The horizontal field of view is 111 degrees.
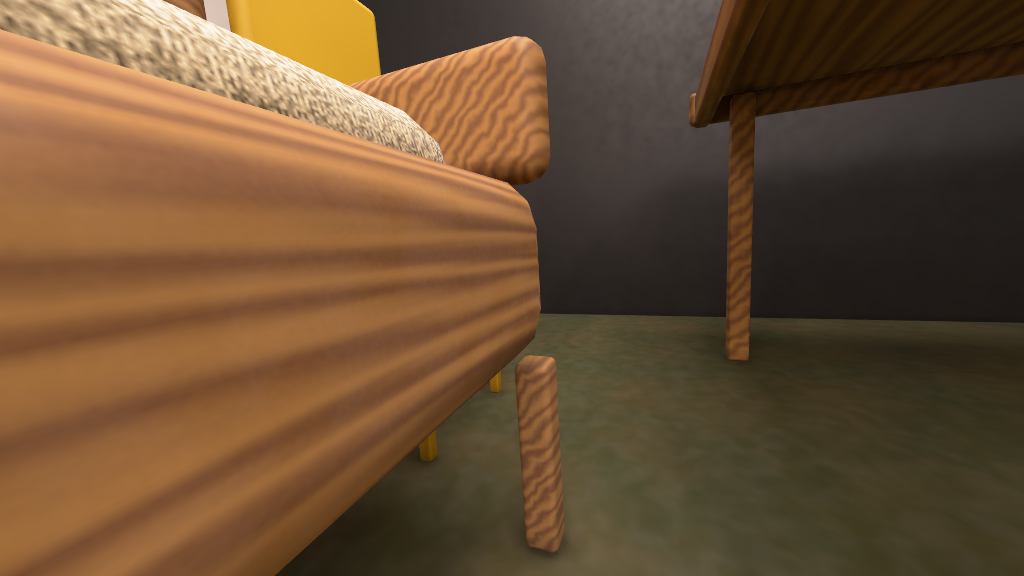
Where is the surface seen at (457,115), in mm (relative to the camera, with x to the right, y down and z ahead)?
(-71, -225, 469)

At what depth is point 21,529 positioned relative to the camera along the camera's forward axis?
78mm

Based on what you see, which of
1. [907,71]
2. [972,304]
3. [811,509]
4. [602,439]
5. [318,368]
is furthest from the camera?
[972,304]

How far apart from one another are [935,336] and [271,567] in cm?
198.0

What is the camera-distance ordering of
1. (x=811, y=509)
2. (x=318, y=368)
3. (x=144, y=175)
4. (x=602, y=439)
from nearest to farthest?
(x=144, y=175) → (x=318, y=368) → (x=811, y=509) → (x=602, y=439)

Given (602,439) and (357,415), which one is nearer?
(357,415)

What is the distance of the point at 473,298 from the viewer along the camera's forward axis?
0.27 m

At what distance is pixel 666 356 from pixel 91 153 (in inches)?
53.97

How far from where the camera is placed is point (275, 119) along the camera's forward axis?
156mm

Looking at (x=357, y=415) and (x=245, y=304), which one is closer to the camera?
(x=245, y=304)

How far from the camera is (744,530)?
53.0 cm

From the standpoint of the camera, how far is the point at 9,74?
0.09 meters

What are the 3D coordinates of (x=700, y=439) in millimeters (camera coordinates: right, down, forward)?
(400, 322, 762)

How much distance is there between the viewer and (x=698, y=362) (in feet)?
3.90

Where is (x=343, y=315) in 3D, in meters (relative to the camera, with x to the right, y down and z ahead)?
(-0.074, 0.012, 0.158)

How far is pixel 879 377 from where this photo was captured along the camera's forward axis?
3.263ft

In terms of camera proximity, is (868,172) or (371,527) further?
(868,172)

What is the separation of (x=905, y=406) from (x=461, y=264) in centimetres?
115.7

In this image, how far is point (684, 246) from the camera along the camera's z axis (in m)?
1.76

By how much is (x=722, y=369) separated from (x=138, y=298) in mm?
1298

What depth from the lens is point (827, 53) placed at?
2.921 feet

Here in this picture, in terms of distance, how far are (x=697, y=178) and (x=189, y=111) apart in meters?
1.92

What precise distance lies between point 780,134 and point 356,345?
198.8 centimetres
